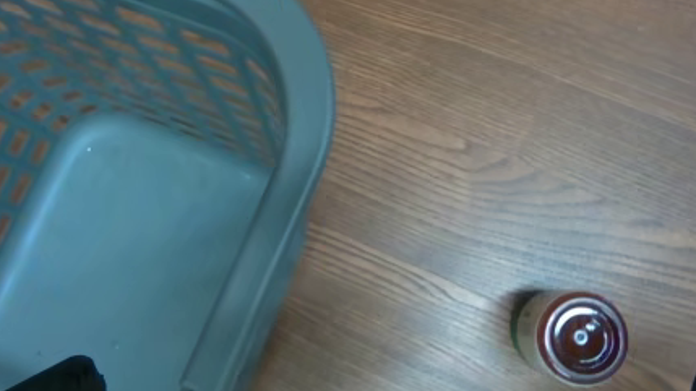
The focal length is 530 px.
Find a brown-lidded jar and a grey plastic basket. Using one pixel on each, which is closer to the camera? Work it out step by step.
Brown-lidded jar: pixel (567, 323), depth ~ 36.5 cm
Grey plastic basket: pixel (98, 93), depth ~ 41.5 cm
Comparison: 36.5 < 41.5
Answer: brown-lidded jar
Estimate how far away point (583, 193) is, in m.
0.469
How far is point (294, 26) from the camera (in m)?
0.198
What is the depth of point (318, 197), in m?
0.472
